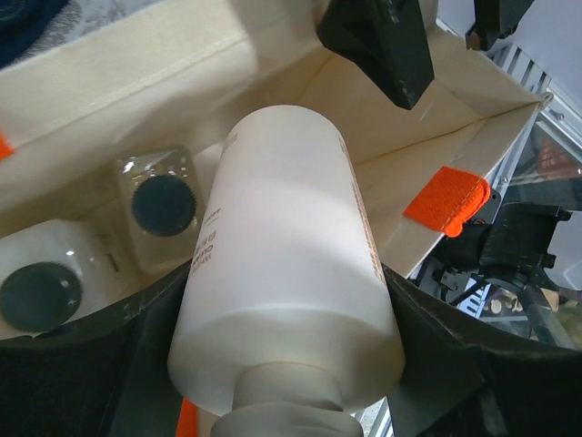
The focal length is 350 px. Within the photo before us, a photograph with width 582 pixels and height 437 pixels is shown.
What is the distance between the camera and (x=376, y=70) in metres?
0.178

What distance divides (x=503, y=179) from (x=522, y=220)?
0.178 meters

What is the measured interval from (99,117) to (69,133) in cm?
1.4

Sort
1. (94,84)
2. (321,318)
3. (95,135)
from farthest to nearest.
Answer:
1. (95,135)
2. (94,84)
3. (321,318)

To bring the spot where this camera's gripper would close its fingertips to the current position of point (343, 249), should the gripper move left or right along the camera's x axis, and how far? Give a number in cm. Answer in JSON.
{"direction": "right", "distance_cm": 1.8}

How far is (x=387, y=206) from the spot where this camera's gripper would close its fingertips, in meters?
0.101

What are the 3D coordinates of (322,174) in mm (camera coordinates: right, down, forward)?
(11, -18, 134)

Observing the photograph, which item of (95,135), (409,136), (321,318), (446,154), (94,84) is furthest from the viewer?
(409,136)

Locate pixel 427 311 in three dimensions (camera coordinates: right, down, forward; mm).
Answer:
(35, 23, 91)

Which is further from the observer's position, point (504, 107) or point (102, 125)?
point (504, 107)

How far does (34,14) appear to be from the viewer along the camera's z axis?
0.311 meters

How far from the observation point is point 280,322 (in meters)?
0.085

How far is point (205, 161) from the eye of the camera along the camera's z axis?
36.8 centimetres

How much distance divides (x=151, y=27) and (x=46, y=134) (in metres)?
0.061

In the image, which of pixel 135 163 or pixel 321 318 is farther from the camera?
pixel 135 163

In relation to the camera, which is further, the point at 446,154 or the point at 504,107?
the point at 446,154

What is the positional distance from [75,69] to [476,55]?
18.5cm

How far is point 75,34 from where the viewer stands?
1.118ft

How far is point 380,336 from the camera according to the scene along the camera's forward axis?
0.296 feet

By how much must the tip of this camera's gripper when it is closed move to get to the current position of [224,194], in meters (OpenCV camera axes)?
(-0.022, -0.029, -0.016)

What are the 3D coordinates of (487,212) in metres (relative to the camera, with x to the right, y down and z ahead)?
(0.270, -0.015, 0.489)

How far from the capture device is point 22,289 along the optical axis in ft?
0.595

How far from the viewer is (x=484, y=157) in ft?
0.609

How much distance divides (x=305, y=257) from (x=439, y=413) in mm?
48

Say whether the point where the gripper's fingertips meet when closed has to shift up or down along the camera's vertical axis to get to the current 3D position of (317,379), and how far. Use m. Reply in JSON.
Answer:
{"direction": "down", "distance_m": 0.021}

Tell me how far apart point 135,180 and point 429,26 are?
18.7 centimetres

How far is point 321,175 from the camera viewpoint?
0.436ft
